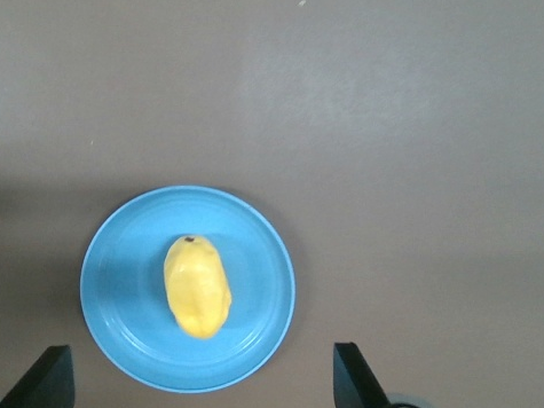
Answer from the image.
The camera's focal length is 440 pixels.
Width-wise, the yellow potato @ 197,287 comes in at 5.1 centimeters.
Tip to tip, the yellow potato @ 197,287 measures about 8.6 centimeters.
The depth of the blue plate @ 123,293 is 42.3 centimeters.
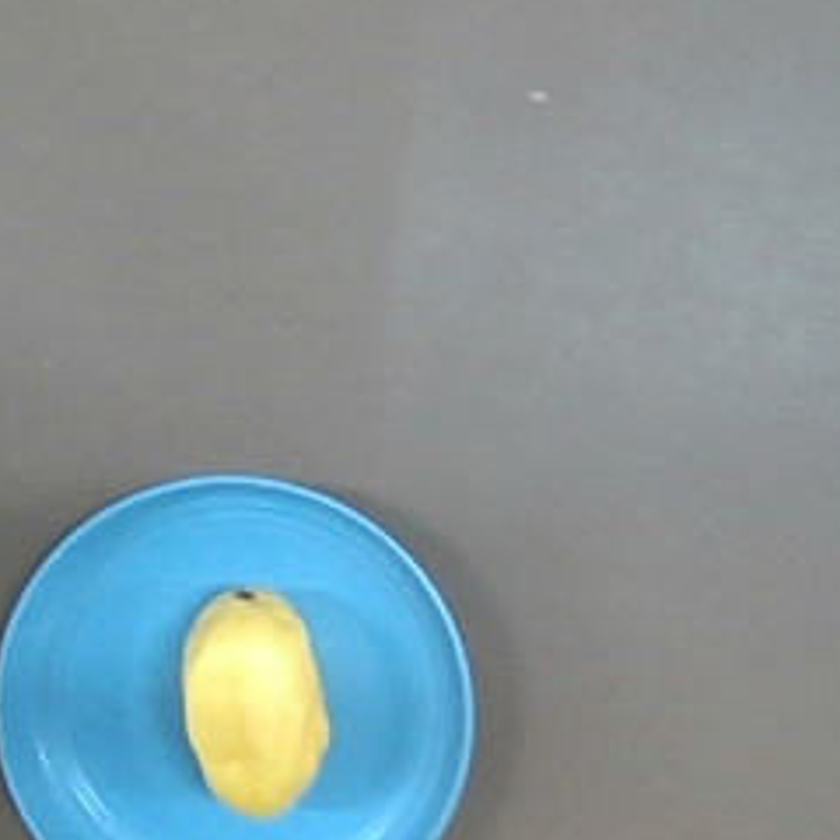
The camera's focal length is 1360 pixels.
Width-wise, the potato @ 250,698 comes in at 5.5 centimeters.
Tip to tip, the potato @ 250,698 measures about 9.1 centimeters.
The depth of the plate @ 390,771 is 57.6 centimeters.
